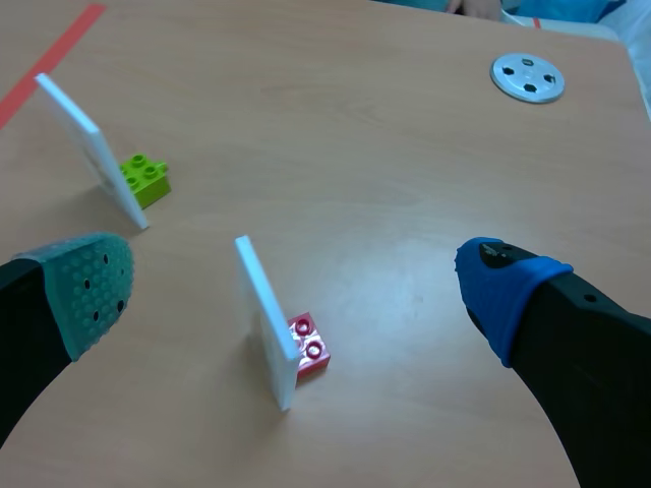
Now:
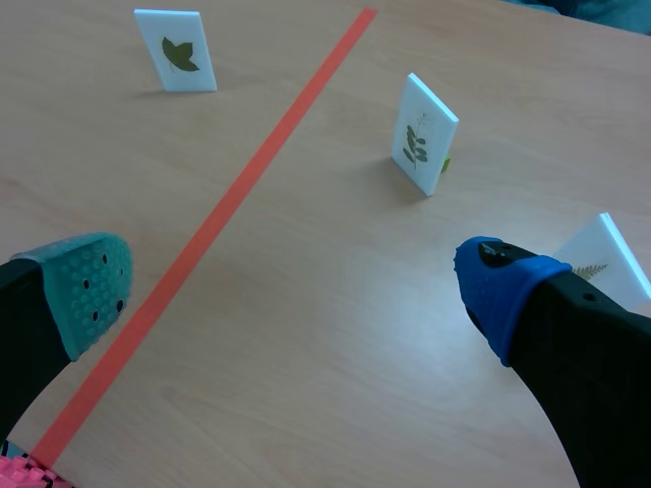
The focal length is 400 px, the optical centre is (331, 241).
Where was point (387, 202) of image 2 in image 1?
hidden
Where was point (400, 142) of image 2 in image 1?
[91, 167]
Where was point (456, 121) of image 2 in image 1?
[96, 132]
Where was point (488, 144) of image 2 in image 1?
[229, 149]
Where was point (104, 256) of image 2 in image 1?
on the gripper
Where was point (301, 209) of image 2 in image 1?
out of view
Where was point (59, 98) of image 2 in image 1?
out of view
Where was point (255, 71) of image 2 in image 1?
out of view
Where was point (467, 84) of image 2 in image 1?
[209, 81]
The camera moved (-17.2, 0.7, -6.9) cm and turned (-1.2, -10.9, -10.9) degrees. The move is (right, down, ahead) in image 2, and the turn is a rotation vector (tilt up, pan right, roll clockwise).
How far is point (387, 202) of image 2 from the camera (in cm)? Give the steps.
In image 1: hidden, so can't triangulate
Depth by eye ≈ 38.7 cm
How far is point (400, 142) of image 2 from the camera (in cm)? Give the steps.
In image 1: (91, 167)
Lens distortion: small
With the camera's turn undone = (91, 167) rotated by (1.2, 10.9, 10.9) degrees = (201, 131)
Parallax in x = 201 - 400 = -199 px
Pixels from centre = 201 - 331 = -130 px
Depth = (focal length × move right - pixels from centre × move ahead) / parallax = (400 × (-17.2) - (-130) × (-6.9)) / (-199) = (-6880 - 897) / (-199) = -7777 / (-199) = 39.1 cm
